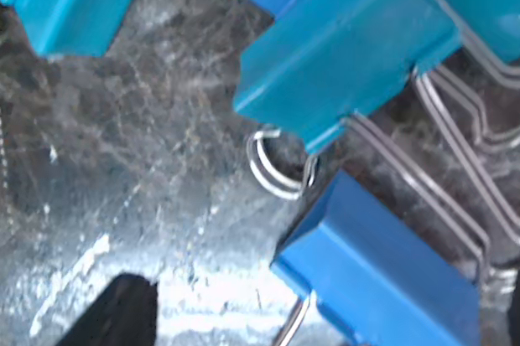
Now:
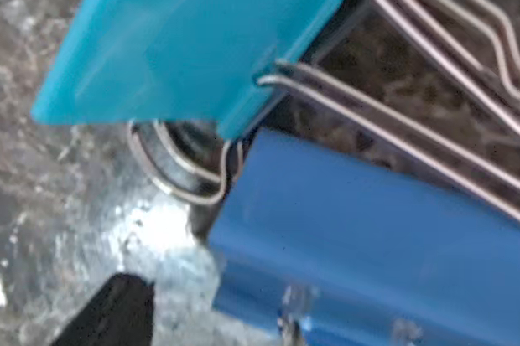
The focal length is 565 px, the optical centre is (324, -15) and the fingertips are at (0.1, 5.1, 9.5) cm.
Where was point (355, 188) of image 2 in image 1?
[380, 223]
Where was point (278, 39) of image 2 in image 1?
[356, 99]
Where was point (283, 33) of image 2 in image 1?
[360, 96]
